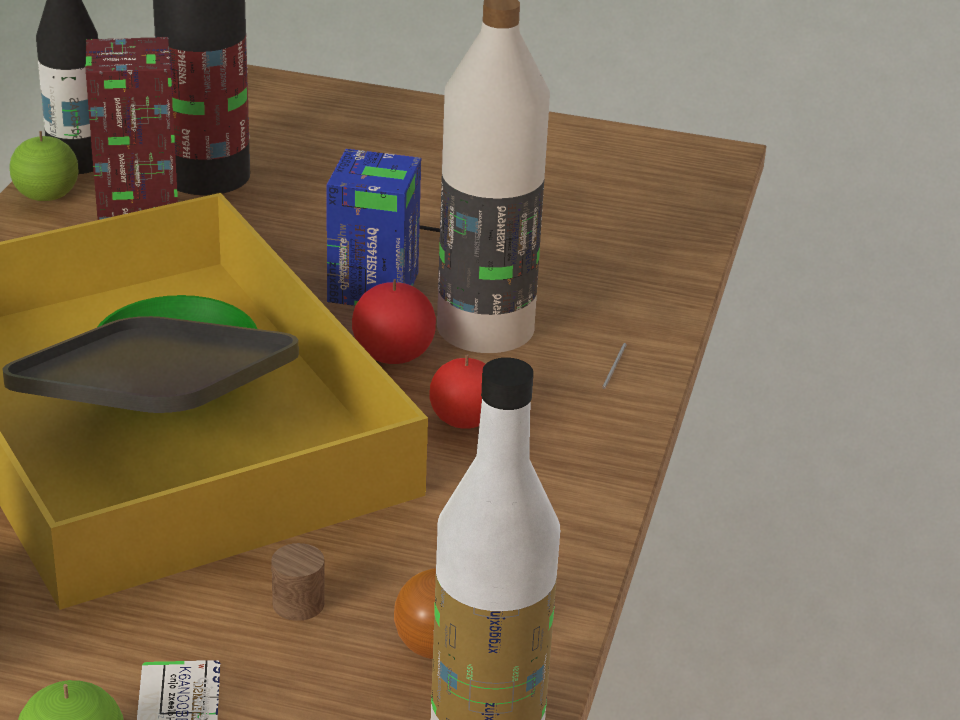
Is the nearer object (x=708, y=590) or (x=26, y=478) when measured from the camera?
(x=26, y=478)

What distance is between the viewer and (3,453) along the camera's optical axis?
140.7 centimetres

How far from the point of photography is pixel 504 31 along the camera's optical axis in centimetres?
153.8

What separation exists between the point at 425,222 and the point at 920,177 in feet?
6.609

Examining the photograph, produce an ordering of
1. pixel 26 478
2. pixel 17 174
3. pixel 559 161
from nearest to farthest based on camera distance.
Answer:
pixel 26 478 < pixel 17 174 < pixel 559 161

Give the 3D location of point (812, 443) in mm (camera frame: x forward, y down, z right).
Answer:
(2904, 128, 509)

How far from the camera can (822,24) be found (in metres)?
4.255

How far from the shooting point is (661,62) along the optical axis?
4.049 meters

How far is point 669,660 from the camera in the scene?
2.483 meters

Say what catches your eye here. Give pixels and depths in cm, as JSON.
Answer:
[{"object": "box", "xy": [372, 223], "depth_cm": 168.0}]

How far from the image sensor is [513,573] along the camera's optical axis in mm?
1146

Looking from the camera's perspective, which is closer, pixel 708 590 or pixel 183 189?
pixel 183 189

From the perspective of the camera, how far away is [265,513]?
142.3cm

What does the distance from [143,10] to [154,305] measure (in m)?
2.651

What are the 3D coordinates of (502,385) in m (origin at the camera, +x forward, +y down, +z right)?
(1.097, 0.015, 0.013)

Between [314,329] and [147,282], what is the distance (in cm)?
21.9

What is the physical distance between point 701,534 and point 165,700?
59.34 inches

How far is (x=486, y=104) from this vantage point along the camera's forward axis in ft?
5.075
